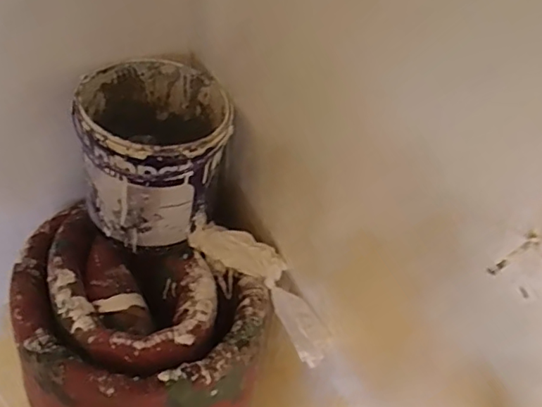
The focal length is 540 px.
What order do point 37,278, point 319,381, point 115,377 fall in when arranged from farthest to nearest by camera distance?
1. point 319,381
2. point 37,278
3. point 115,377

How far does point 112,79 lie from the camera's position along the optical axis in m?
0.67

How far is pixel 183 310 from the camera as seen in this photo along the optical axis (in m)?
0.66

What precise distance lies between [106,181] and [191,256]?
0.16 meters

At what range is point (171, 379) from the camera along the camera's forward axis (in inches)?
22.75

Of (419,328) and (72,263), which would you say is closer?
(419,328)

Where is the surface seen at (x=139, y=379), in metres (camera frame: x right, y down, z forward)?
(-0.144, 0.194, 0.589)

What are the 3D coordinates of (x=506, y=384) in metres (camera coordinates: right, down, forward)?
(0.189, 0.145, 0.429)

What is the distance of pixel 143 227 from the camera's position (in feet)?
2.17

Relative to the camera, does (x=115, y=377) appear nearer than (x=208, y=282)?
Yes

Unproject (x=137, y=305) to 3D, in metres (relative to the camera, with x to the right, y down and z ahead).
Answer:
(-0.169, 0.129, 0.678)

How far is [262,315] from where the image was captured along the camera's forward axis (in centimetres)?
65.9

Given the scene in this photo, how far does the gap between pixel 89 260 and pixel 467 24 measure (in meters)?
0.54

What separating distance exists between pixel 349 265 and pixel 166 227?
9.44 inches

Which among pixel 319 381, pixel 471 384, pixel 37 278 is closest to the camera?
pixel 471 384

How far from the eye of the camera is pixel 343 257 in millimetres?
566

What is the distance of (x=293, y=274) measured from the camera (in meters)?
0.73

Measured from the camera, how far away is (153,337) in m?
0.60

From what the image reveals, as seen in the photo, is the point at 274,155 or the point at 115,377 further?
the point at 274,155

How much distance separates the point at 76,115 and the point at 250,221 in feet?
0.88

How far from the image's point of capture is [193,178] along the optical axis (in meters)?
0.63

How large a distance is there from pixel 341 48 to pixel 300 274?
11.75 inches

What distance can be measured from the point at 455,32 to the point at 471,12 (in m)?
0.03
